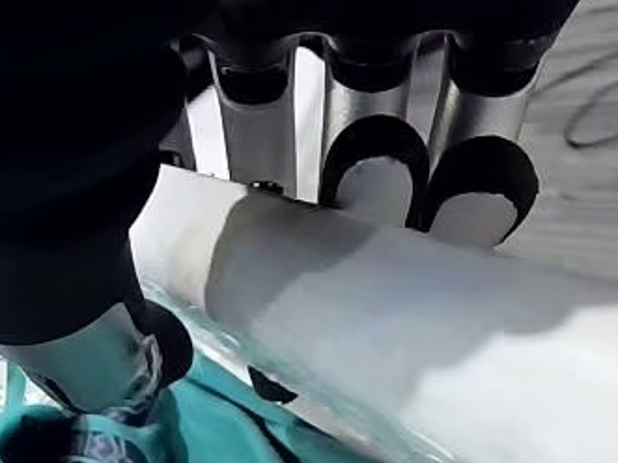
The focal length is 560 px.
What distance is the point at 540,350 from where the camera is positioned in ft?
0.26

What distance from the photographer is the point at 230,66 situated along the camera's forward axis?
11.1 centimetres

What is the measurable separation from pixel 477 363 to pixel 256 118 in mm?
71

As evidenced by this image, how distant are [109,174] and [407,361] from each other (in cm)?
5.0

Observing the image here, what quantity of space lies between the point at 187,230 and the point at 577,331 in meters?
0.07

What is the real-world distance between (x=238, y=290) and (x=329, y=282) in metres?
0.02

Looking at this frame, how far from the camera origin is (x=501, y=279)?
0.08 meters

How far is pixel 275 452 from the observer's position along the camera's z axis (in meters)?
0.16

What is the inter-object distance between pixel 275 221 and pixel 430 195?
1.63 inches

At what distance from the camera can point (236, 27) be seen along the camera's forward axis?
0.292 ft

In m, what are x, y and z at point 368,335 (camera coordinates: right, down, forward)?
(0.009, 0.016, 0.088)

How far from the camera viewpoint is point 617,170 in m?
0.89

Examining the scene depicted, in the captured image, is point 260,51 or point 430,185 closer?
point 260,51

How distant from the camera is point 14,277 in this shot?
6.6cm

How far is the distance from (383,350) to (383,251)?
16 mm

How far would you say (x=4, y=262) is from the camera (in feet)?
0.21

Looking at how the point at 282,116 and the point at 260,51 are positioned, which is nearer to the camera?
the point at 260,51

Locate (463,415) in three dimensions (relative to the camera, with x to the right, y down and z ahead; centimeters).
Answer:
(2.2, 2.7, 8.3)

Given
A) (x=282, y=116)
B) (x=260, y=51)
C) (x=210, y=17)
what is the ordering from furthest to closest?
1. (x=282, y=116)
2. (x=260, y=51)
3. (x=210, y=17)

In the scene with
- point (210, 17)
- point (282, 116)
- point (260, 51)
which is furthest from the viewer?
point (282, 116)

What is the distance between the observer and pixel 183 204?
0.12 metres

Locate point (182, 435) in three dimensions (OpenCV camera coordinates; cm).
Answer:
(-4.2, 6.7, 17.7)
